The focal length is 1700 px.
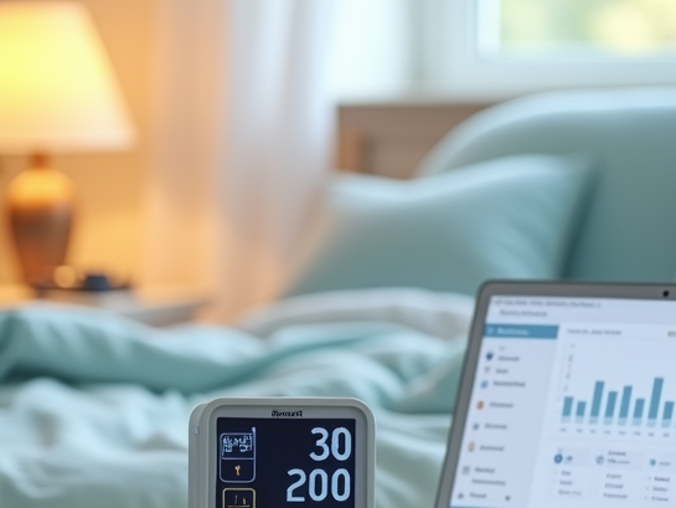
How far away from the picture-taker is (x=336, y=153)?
345 cm

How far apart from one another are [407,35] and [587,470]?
8.79 feet

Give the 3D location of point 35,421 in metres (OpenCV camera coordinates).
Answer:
(-0.34, 0.19, 1.89)

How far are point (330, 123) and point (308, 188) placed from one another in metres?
0.14

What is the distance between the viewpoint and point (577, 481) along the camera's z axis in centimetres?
109

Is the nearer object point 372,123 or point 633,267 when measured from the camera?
point 633,267

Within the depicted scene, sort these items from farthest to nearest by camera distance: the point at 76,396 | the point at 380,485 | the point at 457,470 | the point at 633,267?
the point at 633,267, the point at 76,396, the point at 380,485, the point at 457,470

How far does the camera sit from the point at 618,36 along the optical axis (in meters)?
3.55

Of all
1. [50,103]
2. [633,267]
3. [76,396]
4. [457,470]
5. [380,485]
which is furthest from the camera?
[50,103]

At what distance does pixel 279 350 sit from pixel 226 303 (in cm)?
123

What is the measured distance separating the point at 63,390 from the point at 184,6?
154 cm

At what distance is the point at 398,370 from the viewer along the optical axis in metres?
2.02

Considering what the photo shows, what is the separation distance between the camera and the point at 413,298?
2.46m

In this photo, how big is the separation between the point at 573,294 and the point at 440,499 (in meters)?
0.16

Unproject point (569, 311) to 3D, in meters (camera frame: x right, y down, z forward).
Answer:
(0.16, 0.04, 1.14)

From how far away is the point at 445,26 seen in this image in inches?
145

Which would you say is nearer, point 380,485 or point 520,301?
point 520,301

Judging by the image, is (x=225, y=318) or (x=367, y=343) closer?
(x=367, y=343)

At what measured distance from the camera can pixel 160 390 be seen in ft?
7.11

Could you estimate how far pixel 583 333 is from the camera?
1130mm

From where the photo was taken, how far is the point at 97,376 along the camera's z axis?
2.17 meters

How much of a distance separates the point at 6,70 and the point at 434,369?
1647 millimetres

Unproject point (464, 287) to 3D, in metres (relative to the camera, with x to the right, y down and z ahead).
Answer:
(0.19, 0.05, 2.61)
